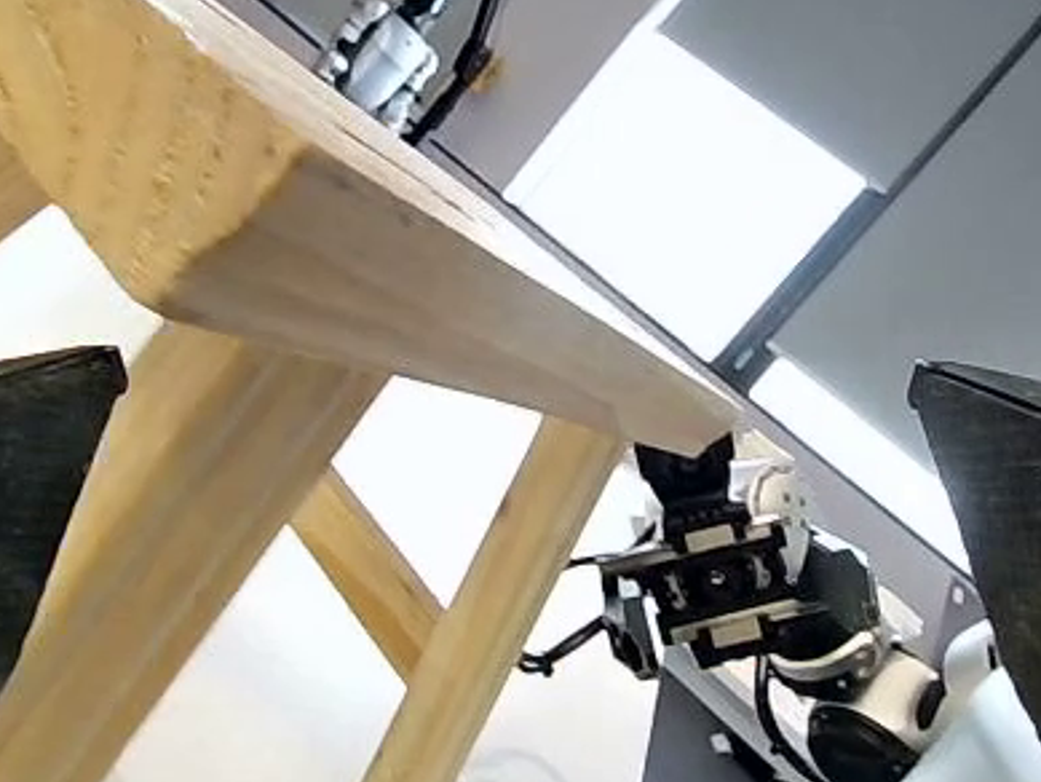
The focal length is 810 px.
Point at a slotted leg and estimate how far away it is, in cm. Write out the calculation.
Pixel: (469, 657)
Opposite edges: (427, 645), (501, 682)
Size in the image = √((501 − 427)² + (682 − 645)²) = 83 px
True size ≈ 2.6 cm
Depth = focal length × true size ÷ size in the image = 810 × 2.6 ÷ 83 = 25.4 cm
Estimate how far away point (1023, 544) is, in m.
0.079
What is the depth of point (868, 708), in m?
0.403
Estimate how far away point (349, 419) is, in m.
0.160
